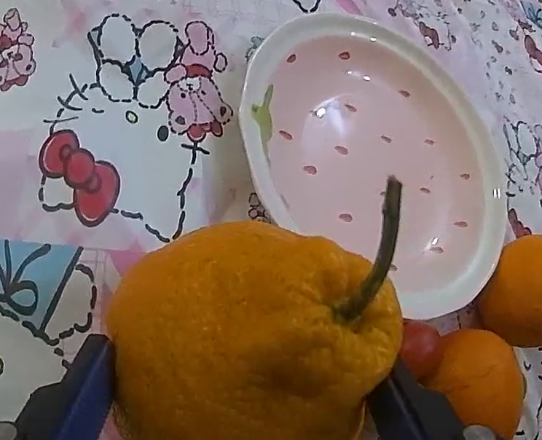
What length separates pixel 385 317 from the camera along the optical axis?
0.098 m

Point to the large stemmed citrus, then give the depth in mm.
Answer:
(255, 358), 90 mm

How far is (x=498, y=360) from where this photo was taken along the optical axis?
21.1 centimetres

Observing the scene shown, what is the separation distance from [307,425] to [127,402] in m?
0.043

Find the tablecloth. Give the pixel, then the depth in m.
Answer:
(18, 5), 0.208 m

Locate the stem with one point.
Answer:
(390, 230)

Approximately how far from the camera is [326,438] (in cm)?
9.4

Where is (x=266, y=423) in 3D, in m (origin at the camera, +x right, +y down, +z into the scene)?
(-0.001, 0.044, 0.090)

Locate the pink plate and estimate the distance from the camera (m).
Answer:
(473, 129), 0.305 m

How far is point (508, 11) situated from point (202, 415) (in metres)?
0.506

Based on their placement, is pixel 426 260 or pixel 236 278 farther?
pixel 426 260

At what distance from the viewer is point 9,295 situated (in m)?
0.167

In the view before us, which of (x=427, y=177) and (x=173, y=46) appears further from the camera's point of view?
(x=427, y=177)

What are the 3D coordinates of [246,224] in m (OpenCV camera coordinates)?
(-0.007, 0.001, 0.121)

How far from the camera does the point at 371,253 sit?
0.850 feet

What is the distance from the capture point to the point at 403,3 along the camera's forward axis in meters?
0.341

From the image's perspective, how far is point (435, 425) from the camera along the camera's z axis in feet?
0.250

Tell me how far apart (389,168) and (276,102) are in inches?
3.45

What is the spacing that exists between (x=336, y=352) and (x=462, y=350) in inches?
6.28

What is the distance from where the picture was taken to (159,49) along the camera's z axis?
0.784 feet

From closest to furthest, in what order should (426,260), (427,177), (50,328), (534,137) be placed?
1. (50,328)
2. (426,260)
3. (427,177)
4. (534,137)
